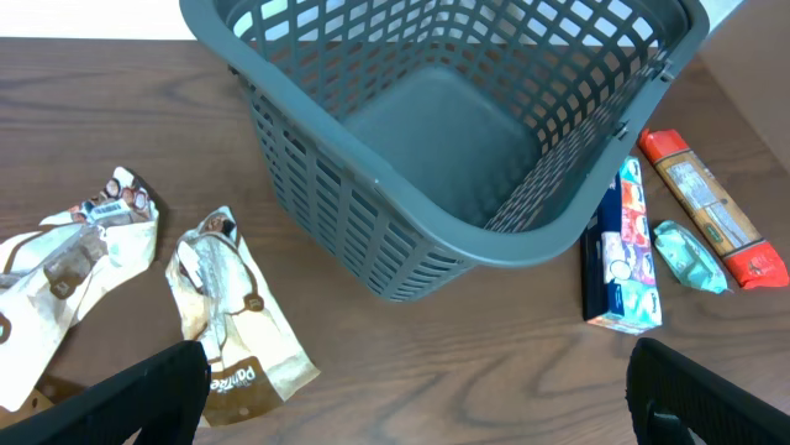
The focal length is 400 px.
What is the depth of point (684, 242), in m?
0.571
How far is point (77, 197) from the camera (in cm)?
44.7
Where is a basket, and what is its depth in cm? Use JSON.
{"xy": [451, 111], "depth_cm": 60.2}
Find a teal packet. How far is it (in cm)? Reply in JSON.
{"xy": [693, 263], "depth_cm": 56.6}
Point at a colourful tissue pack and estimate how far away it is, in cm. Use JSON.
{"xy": [621, 304], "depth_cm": 48.4}
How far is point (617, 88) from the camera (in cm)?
45.0
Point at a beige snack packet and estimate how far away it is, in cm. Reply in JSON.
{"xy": [231, 315], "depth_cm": 41.3}
